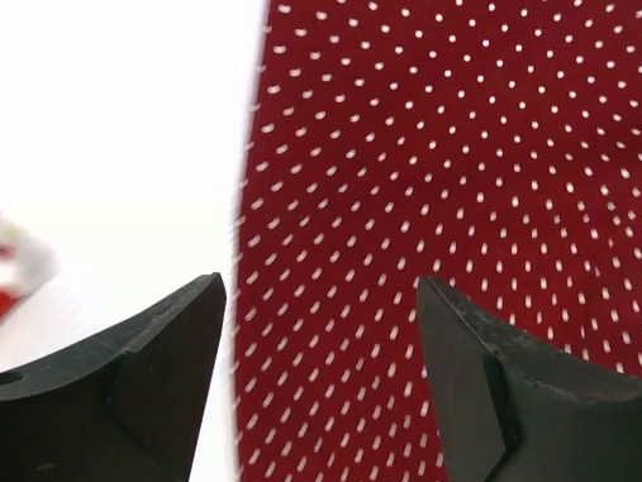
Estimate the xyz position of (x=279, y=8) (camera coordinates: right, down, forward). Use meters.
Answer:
(-0.020, -0.112, 0.235)

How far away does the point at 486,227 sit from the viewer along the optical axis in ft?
0.826

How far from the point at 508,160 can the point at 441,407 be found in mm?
174

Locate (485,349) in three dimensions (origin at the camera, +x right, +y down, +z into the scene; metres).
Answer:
(0.029, 0.019, 0.087)

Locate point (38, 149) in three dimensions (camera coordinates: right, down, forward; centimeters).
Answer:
(-13.6, -4.4, 24.0)

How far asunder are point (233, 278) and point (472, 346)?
0.582 feet

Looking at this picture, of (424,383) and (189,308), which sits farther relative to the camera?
(424,383)

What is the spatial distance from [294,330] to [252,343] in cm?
2.2

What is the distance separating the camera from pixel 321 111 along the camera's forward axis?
243 mm

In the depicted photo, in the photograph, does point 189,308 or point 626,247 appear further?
point 626,247

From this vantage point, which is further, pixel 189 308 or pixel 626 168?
pixel 626 168

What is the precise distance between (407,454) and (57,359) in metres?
0.220

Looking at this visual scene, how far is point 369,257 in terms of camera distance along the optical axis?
0.252 meters

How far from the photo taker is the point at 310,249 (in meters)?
0.250

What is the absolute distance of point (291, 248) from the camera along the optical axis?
249 mm

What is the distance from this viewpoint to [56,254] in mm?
247

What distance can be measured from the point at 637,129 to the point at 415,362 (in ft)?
0.552

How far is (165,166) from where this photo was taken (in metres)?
0.244

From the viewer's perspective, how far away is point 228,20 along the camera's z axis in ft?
0.778

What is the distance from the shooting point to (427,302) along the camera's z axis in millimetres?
127

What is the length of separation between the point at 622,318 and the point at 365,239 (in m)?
0.147
